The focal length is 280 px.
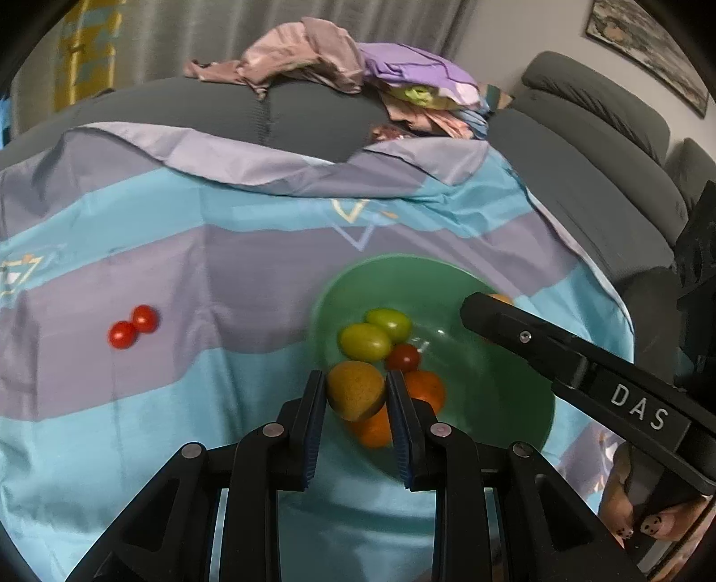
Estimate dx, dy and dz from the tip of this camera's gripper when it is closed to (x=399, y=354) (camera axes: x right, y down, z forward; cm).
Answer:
(3.8, 0.7, 10.7)

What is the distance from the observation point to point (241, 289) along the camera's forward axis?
0.26m

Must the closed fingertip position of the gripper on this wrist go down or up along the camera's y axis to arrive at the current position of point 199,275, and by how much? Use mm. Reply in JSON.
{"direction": "up", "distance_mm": 65}

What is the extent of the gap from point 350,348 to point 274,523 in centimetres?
19.1

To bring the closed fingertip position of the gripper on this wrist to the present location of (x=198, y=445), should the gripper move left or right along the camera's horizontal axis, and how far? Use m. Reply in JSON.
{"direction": "left", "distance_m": 0.049}

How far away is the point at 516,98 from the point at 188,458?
1.15 meters

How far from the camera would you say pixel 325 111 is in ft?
1.53

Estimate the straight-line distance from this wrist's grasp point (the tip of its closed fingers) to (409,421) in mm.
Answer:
50

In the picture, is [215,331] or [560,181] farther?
[560,181]

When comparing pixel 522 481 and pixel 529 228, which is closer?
pixel 522 481

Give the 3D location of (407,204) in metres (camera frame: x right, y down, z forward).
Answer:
(0.097, -0.198, 0.501)

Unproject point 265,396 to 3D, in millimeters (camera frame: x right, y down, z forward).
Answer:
(-74, 72, 208)

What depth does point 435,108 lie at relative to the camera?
0.51 meters

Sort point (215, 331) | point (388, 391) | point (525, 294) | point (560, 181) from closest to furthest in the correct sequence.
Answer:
point (388, 391) → point (215, 331) → point (525, 294) → point (560, 181)

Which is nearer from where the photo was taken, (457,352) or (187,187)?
(457,352)

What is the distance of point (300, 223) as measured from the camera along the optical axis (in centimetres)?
36.8

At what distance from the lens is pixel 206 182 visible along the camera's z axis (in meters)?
0.39

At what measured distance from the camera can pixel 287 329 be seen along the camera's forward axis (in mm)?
256

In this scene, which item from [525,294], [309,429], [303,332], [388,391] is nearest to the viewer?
[309,429]

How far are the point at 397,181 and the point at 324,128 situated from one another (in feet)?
0.64

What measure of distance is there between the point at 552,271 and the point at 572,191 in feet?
0.76

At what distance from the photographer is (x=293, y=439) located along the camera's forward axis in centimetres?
7.6

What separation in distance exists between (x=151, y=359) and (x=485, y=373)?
13.01 inches

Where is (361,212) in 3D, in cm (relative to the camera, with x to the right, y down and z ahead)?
(0.8, -15.4, 42.9)

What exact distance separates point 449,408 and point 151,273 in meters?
0.34

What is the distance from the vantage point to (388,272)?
25.2 centimetres

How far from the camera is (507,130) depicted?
1.888 feet
